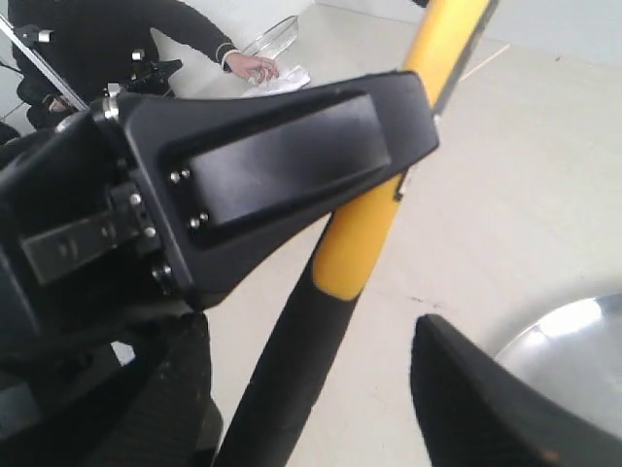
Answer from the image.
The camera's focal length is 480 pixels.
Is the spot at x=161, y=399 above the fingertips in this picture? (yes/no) no
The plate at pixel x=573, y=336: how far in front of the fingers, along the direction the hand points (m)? 0.215 metres
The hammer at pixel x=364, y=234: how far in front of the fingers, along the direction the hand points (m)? 0.020 metres
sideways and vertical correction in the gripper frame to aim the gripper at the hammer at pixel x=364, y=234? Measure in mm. 14 millimetres to the right and 23 millimetres up
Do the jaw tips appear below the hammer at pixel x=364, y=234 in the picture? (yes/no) yes
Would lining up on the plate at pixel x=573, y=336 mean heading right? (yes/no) yes
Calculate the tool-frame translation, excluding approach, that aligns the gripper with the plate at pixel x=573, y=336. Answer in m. 0.206 metres to the right and 0.146 metres down
